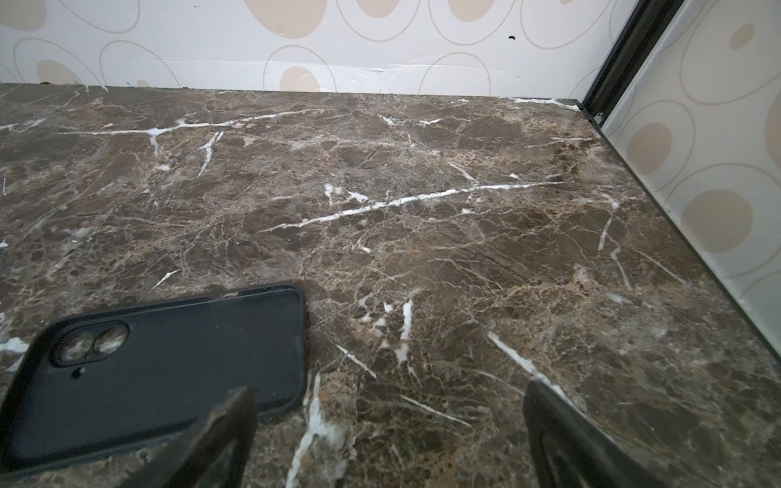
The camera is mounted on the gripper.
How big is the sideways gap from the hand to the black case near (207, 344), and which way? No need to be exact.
11 cm to the left
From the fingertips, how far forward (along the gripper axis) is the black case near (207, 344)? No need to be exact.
around 6 cm
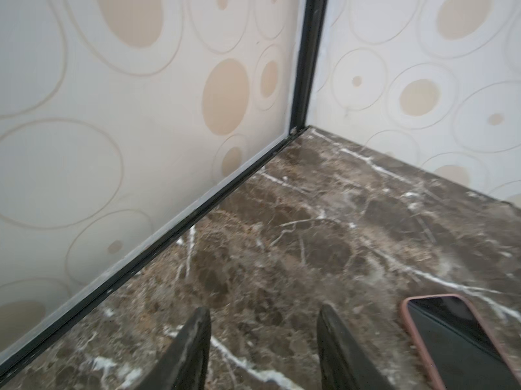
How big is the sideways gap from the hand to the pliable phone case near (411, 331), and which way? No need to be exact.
15 cm to the right
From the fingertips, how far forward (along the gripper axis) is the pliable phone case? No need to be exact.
around 7 cm
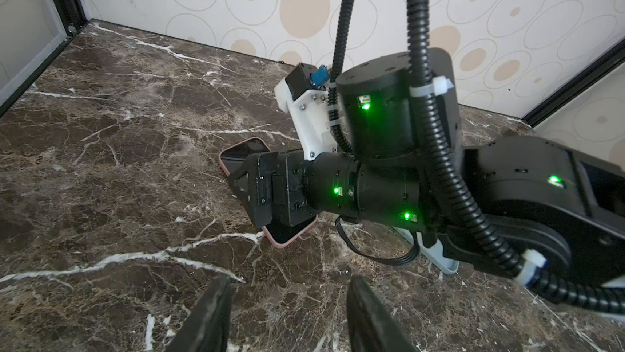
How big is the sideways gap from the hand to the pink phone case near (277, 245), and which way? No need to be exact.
1 cm to the left
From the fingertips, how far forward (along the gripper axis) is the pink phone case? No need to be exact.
around 15 cm
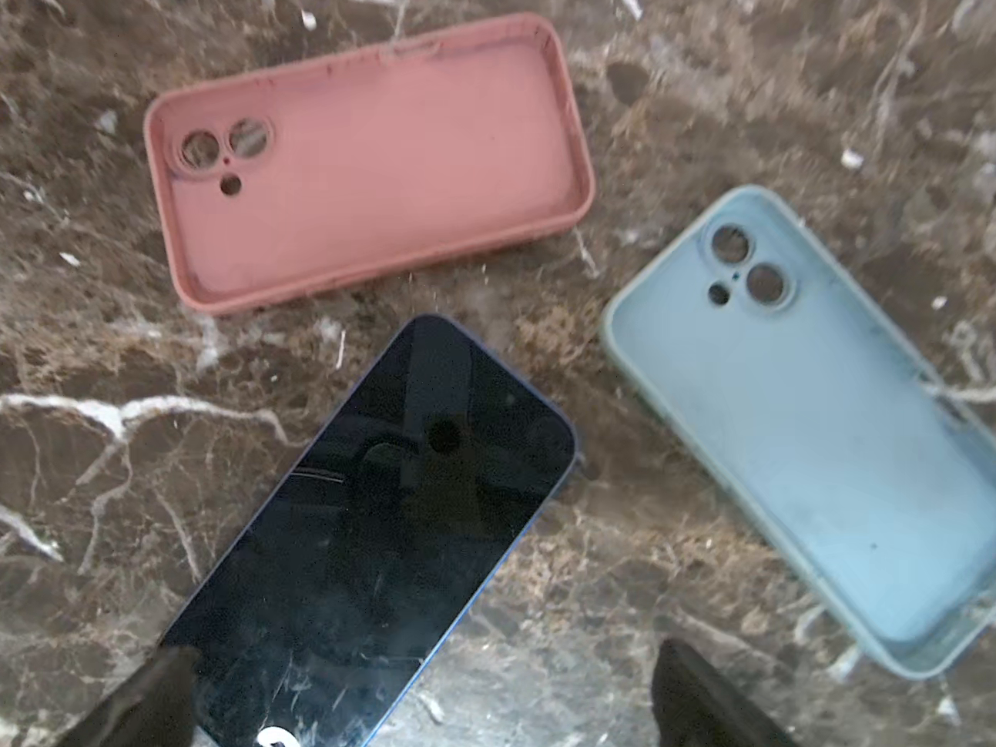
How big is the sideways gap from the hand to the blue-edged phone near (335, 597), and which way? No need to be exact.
3 cm to the left
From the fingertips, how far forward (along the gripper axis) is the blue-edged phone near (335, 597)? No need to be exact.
around 6 cm
